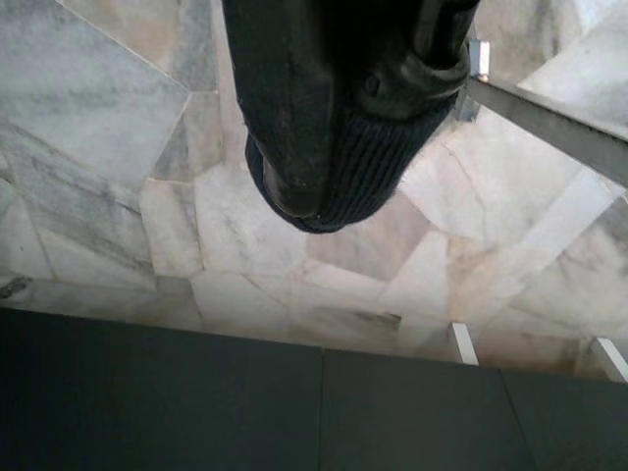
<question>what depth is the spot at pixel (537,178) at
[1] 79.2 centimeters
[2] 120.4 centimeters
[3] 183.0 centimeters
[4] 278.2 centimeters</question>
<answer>1</answer>
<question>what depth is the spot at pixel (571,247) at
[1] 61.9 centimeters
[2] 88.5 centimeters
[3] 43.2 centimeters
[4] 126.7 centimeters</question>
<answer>2</answer>
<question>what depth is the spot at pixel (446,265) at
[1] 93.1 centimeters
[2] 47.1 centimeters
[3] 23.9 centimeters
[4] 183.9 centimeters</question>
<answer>1</answer>
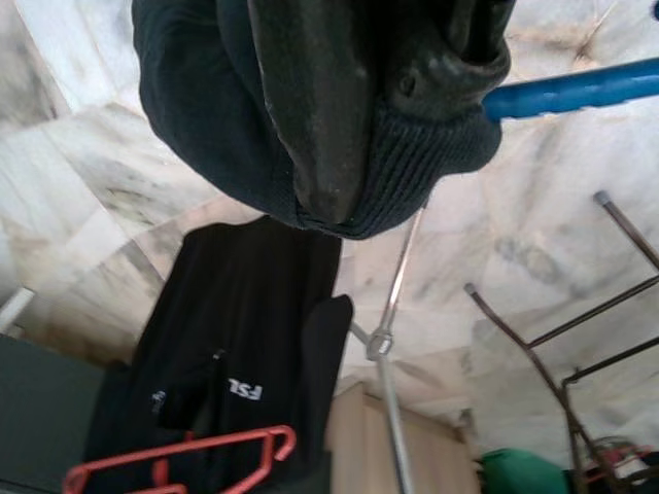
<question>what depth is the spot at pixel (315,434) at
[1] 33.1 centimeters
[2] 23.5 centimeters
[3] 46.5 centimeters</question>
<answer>3</answer>
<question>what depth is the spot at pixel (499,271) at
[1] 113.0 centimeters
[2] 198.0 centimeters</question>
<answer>1</answer>
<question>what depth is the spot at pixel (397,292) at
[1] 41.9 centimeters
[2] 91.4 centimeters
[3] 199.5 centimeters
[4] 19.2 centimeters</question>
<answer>2</answer>
